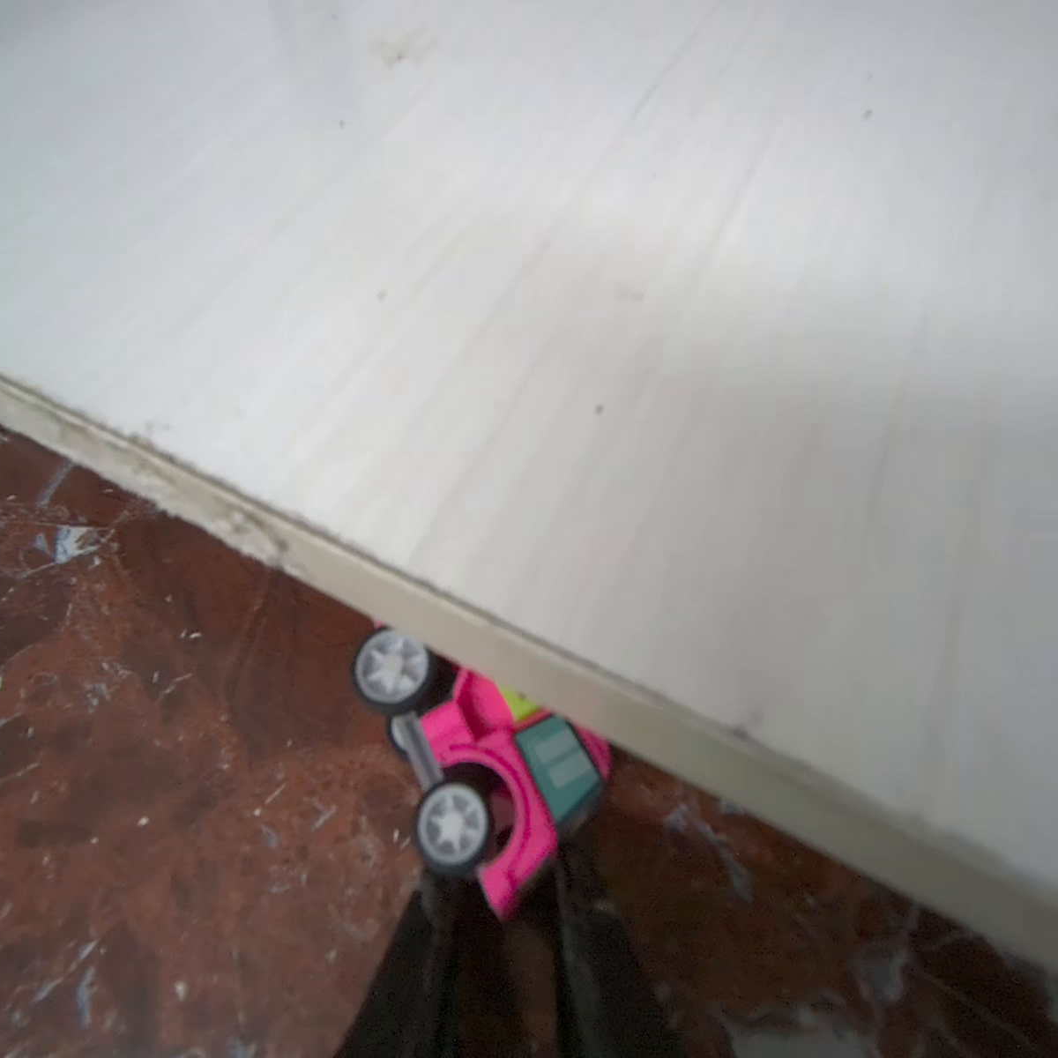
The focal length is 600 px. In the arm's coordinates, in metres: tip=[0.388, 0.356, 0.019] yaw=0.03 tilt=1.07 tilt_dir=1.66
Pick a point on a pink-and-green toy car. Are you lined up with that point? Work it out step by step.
Pink-and-green toy car: pixel (513, 773)
Going straight down, the gripper lands at: (491, 874)
Error right in the picture ≈ 0.005 m
Error up in the picture ≈ 0.008 m
Picture right, in the arm's axes = (cos(yaw), sin(yaw)) = (cos(0.03), sin(0.03)) = (1.000, 0.030)
Picture up, in the arm's axes = (-sin(yaw), cos(yaw)) = (-0.030, 1.000)
Move = error right × picture right + error up × picture up = 0.005 × (1.000, 0.030) + 0.008 × (-0.030, 1.000) = (0.005, 0.008) m
Target = tip + move = (0.388, 0.356) + (0.005, 0.008) = (0.393, 0.364) m
Distance to move = √(0.005² + 0.008²) = 0.009 m
Lined up (within 0.02 m)? 0.009 < 0.02, so yes
